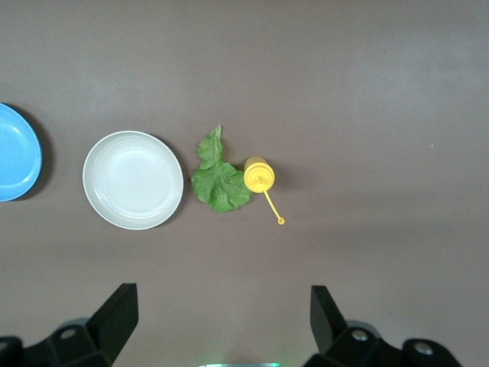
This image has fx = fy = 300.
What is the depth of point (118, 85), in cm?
56.9
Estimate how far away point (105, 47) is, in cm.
55.6
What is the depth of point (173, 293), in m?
0.651
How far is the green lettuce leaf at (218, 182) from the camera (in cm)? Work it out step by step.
Physical span ≈ 14.5 cm
Opposite edges: (199, 143), (232, 209)
Apparent span = √((232 − 199)² + (209 − 143)²) = 74 px
Depth = focal length × physical span ÷ apparent span = 300 × 14.5 ÷ 74 = 58.8 cm
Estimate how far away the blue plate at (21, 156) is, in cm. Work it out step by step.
Physical span ≈ 15.6 cm
Opposite edges: (21, 116), (21, 195)
Apparent span = 195 − 116 = 79 px
Depth = focal length × physical span ÷ apparent span = 300 × 15.6 ÷ 79 = 59.2 cm
